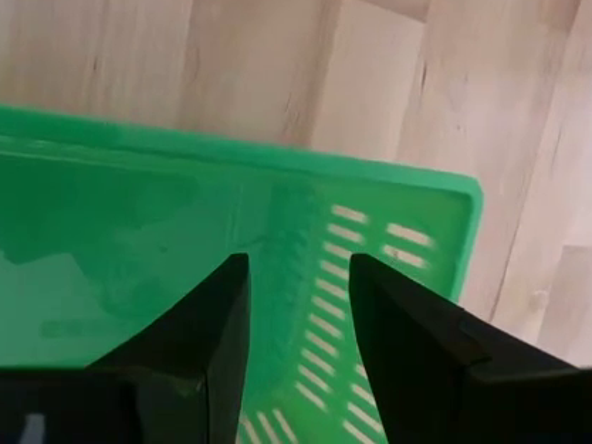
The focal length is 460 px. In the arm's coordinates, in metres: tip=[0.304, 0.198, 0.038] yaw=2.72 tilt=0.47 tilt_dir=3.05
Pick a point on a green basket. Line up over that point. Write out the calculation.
Green basket: pixel (20, 226)
Where the gripper would land: (231, 218)
Error right in the picture ≈ -0.063 m
Error up in the picture ≈ 0.006 m
Picture right, in the arm's axes = (cos(yaw), sin(yaw)) = (cos(2.72), sin(2.72)) = (-0.912, 0.409)
Picture up, in the arm's axes = (-sin(yaw), cos(yaw)) = (-0.409, -0.912)
Move = error right × picture right + error up × picture up = -0.063 × (-0.912, 0.409) + 0.006 × (-0.409, -0.912) = (0.055, -0.031) m
Target = tip + move = (0.304, 0.198) + (0.055, -0.031) = (0.359, 0.167) m
Length of the move = √(0.055² + (-0.031)²) = 0.063 m
Lined up before moving (within 0.02 m)? 0.063 ≥ 0.02, so no
